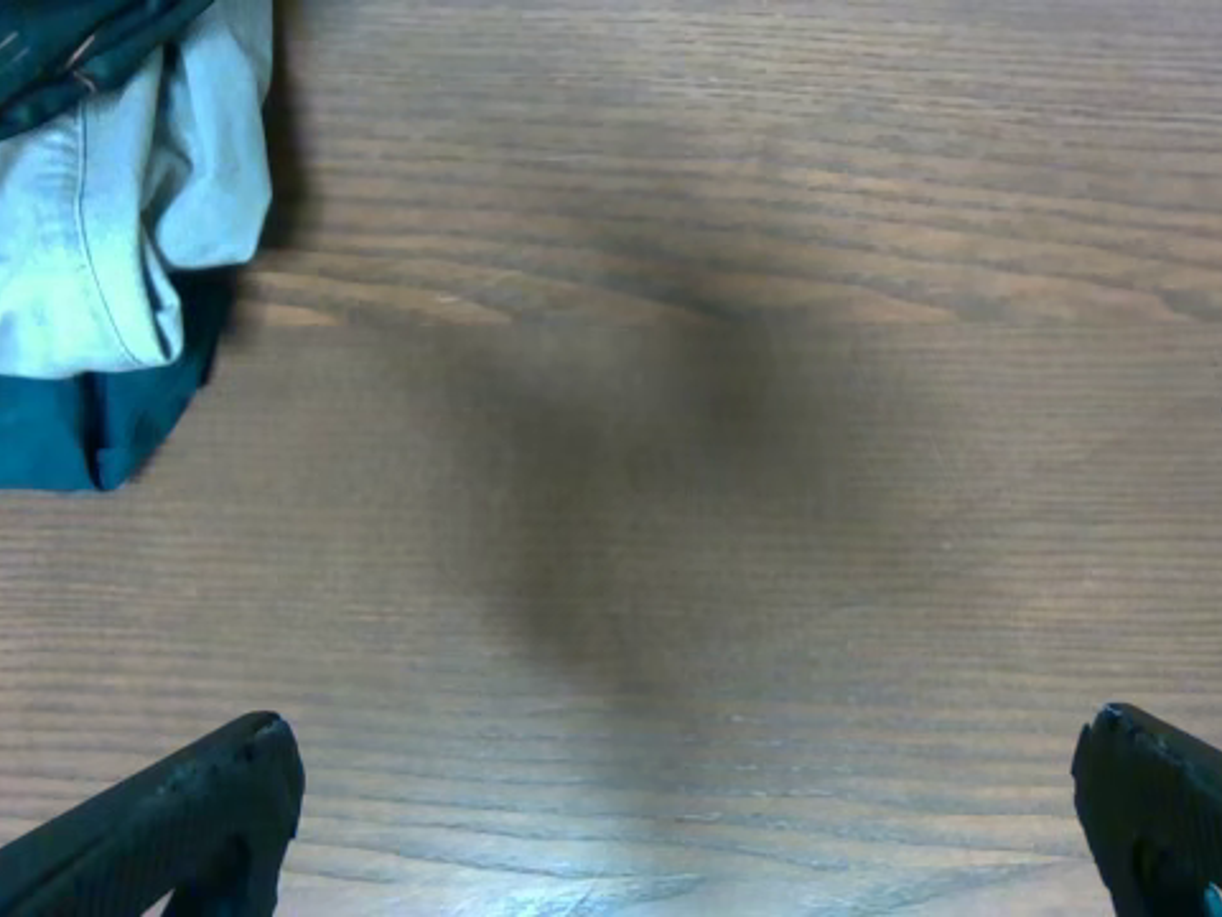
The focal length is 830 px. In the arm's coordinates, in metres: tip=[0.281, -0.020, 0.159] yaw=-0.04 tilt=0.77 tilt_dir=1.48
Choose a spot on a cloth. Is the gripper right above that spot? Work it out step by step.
Cloth: at (31, 243)
Going straight down, the gripper lands at: (658, 739)
Error right in the picture: about -0.176 m
Error up in the picture: about 0.128 m
Picture right, in the arm's axes = (cos(yaw), sin(yaw)) = (cos(-0.04), sin(-0.04)) = (0.999, -0.040)
Picture up, in the arm's axes = (-sin(yaw), cos(yaw)) = (0.040, 0.999)
Move = error right * picture right + error up * picture up = -0.176 * (0.999, -0.040) + 0.128 * (0.040, 0.999) = (-0.171, 0.135) m
New position = tip + move = (0.281, -0.020) + (-0.171, 0.135) = (0.110, 0.115) m
Distance to move = sqrt((-0.171)^2 + 0.135^2) = 0.218 m
Lined up (within 0.02 m)? 0.218 >= 0.02, so no
